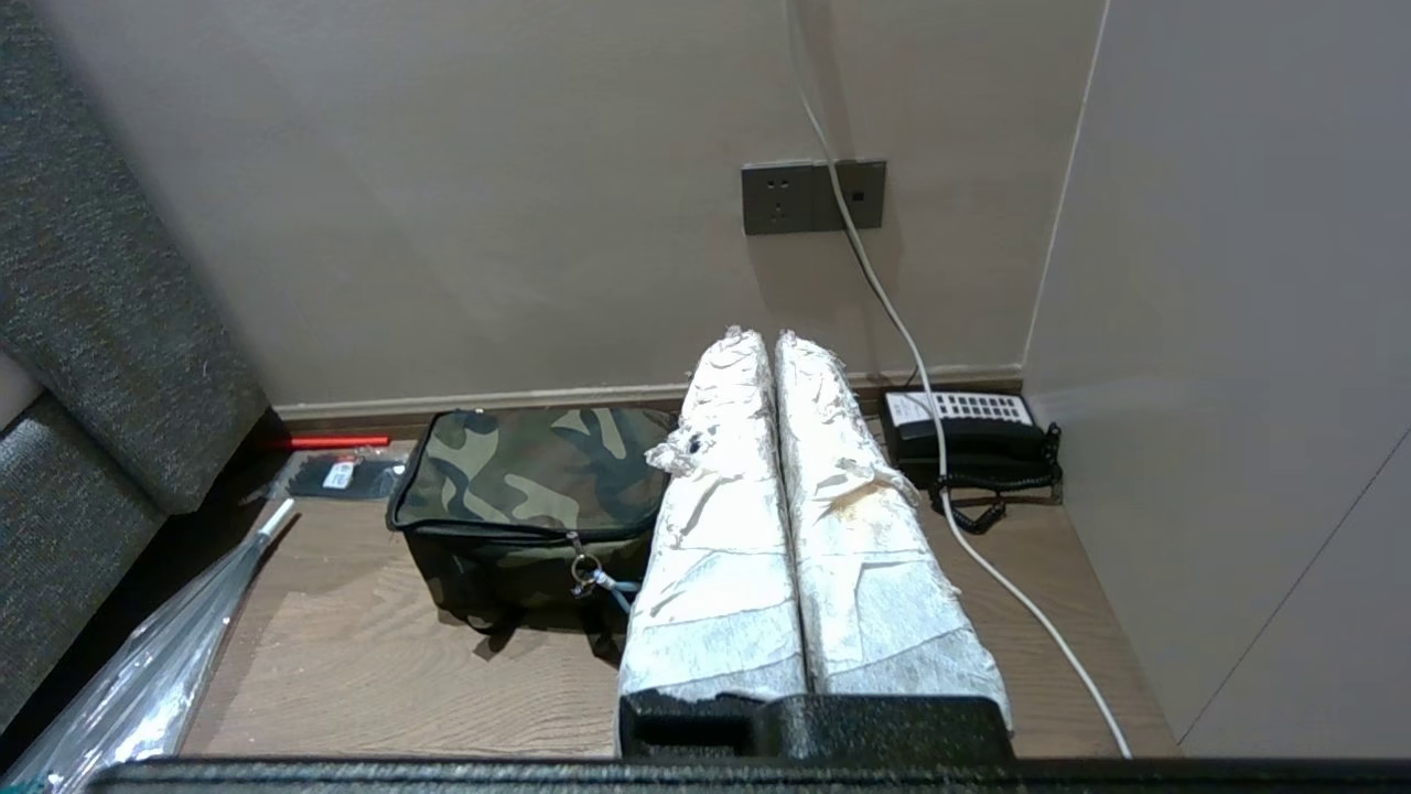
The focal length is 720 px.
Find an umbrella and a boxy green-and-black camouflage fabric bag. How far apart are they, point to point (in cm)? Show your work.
Umbrella: at (125, 720), depth ~ 76.4 cm
Boxy green-and-black camouflage fabric bag: at (526, 500), depth ~ 79.2 cm
Offset across the image ~ 48.8 cm
Depth offset = 79.2 - 76.4 = 2.8 cm
Straight-line distance = sqrt(offset across the image**2 + depth offset**2) = sqrt(48.8**2 + 2.8**2) = 48.9 cm
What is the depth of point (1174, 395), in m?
0.671
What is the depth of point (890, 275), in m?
0.946
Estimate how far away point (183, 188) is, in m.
0.873
